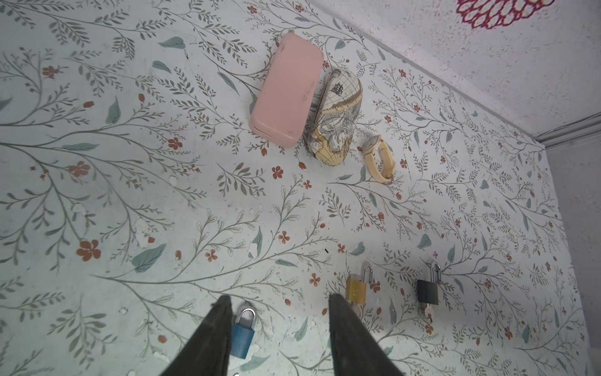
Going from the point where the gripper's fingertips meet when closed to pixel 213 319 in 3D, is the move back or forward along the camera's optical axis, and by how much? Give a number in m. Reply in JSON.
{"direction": "back", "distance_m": 0.017}

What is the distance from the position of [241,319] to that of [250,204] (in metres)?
0.12

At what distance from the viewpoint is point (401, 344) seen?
0.28 metres

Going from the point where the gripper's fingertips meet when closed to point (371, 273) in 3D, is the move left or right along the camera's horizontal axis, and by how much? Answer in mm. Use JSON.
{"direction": "right", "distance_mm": 124}

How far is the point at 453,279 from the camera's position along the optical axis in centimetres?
34.0

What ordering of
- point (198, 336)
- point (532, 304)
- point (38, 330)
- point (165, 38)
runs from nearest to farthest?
point (198, 336), point (38, 330), point (165, 38), point (532, 304)

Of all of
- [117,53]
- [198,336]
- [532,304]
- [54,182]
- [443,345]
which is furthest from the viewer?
[532,304]

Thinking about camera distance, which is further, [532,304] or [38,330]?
[532,304]

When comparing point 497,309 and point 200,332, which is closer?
point 200,332

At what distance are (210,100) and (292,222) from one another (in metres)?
0.18

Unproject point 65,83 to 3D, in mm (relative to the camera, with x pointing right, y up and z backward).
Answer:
(-233, 104, -225)

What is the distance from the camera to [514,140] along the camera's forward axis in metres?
0.52

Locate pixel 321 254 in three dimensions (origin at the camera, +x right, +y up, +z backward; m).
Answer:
(0.050, -0.084, -0.274)

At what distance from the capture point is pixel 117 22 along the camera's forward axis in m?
0.26

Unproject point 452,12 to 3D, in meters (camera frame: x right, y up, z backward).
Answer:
(0.330, 0.314, -0.406)

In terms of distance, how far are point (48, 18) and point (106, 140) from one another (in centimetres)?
15.3

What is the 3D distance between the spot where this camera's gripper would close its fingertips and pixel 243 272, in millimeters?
155

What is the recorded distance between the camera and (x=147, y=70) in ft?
0.85

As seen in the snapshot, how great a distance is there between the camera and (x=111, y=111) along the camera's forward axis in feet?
0.77

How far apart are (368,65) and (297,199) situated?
0.30 metres

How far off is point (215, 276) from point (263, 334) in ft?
0.26

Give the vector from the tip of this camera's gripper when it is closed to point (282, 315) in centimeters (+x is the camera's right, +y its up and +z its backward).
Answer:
(0.1, -8.8, -14.6)

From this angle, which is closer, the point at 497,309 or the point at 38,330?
the point at 38,330

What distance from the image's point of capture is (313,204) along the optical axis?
0.29 metres

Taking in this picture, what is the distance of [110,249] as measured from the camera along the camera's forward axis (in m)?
0.20

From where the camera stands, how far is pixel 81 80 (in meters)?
0.23

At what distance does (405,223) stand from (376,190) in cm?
7.0
